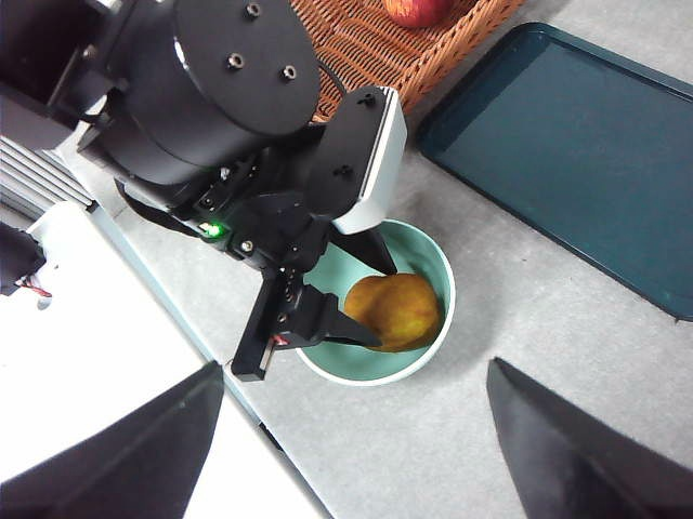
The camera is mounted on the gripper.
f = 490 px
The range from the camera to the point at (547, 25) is 44 centimeters.
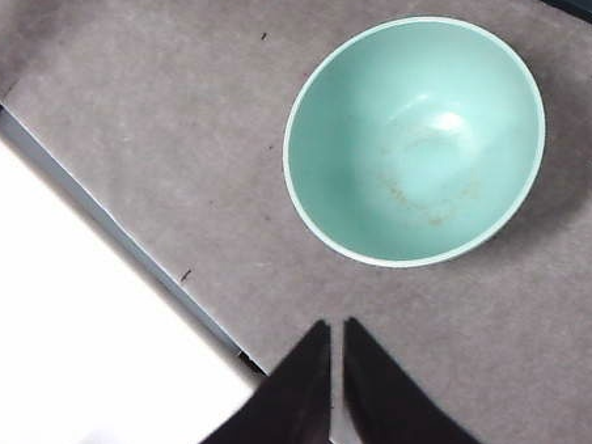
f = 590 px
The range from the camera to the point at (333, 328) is 31 centimeters.
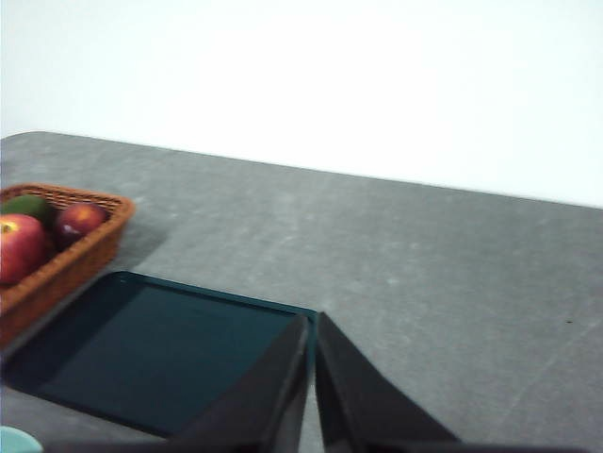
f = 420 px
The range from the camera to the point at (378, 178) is 75 centimeters.
